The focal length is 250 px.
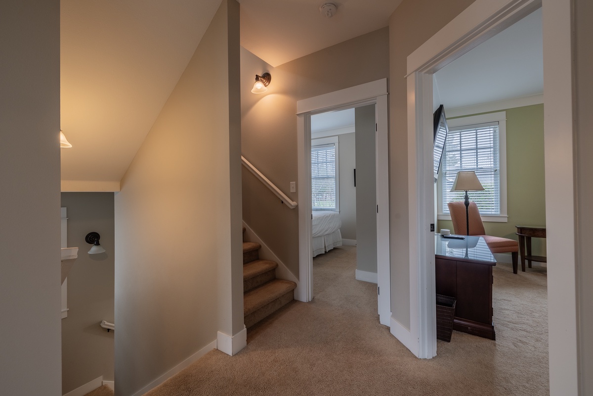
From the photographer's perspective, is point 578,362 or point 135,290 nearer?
point 578,362

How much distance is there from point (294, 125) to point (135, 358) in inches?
112

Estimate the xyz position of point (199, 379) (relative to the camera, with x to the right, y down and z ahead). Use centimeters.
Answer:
(-60, 112, 155)

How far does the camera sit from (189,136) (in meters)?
2.02

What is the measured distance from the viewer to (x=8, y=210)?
777 mm

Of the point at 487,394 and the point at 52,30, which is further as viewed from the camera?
the point at 487,394

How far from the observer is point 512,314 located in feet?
7.78

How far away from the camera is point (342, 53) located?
7.94ft

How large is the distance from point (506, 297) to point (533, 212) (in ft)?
6.41

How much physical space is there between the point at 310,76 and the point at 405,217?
171 cm

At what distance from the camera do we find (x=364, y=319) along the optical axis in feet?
7.51

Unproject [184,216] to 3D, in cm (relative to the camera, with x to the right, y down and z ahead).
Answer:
(-92, 15, 205)

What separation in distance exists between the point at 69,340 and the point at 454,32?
4568 millimetres

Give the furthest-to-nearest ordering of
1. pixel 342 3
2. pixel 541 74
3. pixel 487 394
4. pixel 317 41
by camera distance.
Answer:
pixel 541 74, pixel 317 41, pixel 342 3, pixel 487 394

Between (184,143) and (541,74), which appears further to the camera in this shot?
(541,74)

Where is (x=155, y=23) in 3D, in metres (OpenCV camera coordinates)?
(-0.96, -1.19, 1.71)

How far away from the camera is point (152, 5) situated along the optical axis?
5.35 ft

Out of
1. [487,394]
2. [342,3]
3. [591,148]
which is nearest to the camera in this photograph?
[591,148]

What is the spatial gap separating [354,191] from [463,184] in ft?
8.27

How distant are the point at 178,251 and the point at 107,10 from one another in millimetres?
1690

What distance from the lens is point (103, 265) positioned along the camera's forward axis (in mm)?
3160

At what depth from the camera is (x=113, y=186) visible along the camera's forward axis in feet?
8.50

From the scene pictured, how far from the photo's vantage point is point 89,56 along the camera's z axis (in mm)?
1629
